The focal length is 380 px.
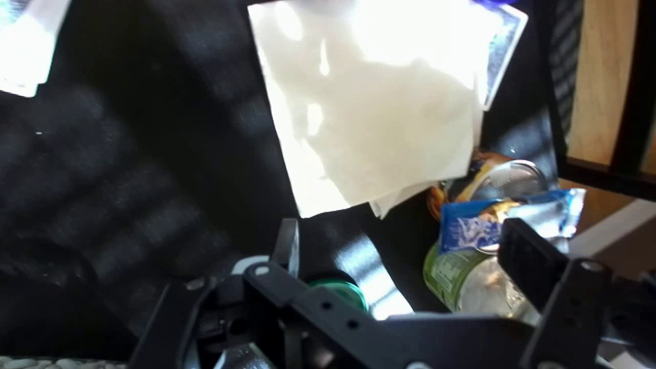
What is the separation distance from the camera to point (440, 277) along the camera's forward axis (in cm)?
35.7

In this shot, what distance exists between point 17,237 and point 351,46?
0.962 feet

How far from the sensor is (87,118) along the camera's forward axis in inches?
10.65

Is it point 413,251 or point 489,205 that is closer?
point 489,205

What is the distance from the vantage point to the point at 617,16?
1251 mm

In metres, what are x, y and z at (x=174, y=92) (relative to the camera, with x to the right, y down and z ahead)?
(-0.117, -0.070, 0.281)

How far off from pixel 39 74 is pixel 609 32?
5.181 ft

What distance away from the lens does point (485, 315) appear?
0.323ft

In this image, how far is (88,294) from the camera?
0.31 metres

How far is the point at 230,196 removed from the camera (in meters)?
0.32

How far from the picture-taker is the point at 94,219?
0.967ft

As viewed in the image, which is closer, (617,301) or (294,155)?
(617,301)

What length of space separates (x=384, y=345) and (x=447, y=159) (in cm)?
27.0

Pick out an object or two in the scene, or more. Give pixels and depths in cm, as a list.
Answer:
- blue packet [482, 218]: 29.7 cm

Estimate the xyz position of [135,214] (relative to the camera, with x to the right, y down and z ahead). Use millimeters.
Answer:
(-156, 23, 302)

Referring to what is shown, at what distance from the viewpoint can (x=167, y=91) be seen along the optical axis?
28.0cm

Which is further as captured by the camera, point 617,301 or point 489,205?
point 489,205

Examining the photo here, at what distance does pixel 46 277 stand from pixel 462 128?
35.9 cm
